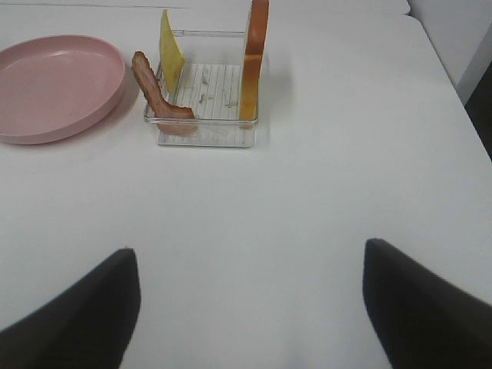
the pink-brown bacon slice near x=146, y=78 L-R distance from jaws - 107 mm left.
end effector advance needed to reach the pink-brown bacon slice near x=146, y=78 - 351 mm.
wrist cam up-down from the tool axis to the pink-brown bacon slice near x=146, y=78 - 13 mm up.
